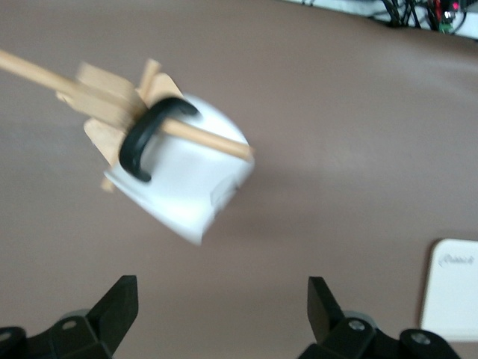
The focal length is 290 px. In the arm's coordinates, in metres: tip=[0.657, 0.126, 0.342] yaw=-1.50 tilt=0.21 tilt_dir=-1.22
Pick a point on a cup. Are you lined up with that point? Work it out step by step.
Cup: at (187, 188)
Going straight down, the gripper lands at: (196, 213)
Gap right in the picture: about -0.018 m
Gap up in the picture: about 0.056 m
Picture right, in the arm's axes = (cos(yaw), sin(yaw)) = (cos(-1.50), sin(-1.50)) = (0.071, -0.997)
Picture up, in the arm's axes = (-sin(yaw), cos(yaw)) = (0.997, 0.071)
Move = gap right * picture right + gap up * picture up = -0.018 * (0.071, -0.997) + 0.056 * (0.997, 0.071) = (0.055, 0.022) m
Target = tip + move = (0.657, 0.126) + (0.055, 0.022) = (0.712, 0.148) m
Distance to move = sqrt(0.055^2 + 0.022^2) = 0.059 m
Lined up (within 0.02 m)? 0.059 >= 0.02, so no
